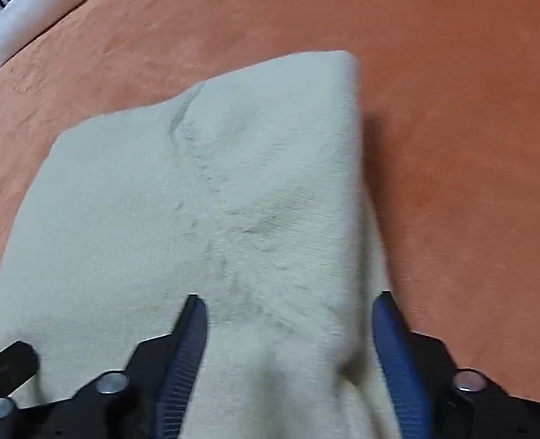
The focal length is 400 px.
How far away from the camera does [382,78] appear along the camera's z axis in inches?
9.95

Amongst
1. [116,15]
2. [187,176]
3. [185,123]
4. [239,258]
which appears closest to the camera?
[239,258]

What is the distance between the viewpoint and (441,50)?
24.4 cm

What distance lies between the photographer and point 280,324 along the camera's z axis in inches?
6.04

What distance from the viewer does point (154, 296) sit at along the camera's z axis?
18.1 centimetres

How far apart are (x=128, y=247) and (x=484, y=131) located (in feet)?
0.67

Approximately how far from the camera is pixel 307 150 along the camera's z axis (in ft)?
0.60

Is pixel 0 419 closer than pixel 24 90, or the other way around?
pixel 0 419

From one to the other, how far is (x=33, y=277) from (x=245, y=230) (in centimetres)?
14.3

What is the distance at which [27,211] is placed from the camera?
25.8cm

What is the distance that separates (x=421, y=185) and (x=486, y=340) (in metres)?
0.09

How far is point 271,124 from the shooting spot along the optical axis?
20.3 centimetres

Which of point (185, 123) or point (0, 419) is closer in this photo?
point (0, 419)

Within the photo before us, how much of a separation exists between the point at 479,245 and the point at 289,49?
0.22m

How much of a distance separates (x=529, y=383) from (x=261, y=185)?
0.492 ft

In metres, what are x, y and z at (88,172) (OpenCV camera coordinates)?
(-0.121, -0.031, 0.251)

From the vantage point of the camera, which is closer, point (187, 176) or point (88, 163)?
point (187, 176)

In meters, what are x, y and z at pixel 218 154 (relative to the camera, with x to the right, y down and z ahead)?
(-0.027, -0.034, 0.206)

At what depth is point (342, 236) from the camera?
0.16 meters

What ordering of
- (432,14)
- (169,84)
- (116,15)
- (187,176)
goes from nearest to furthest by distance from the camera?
1. (187,176)
2. (432,14)
3. (169,84)
4. (116,15)

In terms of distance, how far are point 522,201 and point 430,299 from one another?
6.9 cm

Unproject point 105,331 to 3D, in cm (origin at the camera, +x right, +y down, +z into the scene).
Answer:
(-8.0, 5.5, 18.0)

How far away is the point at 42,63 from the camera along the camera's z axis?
2.247 ft
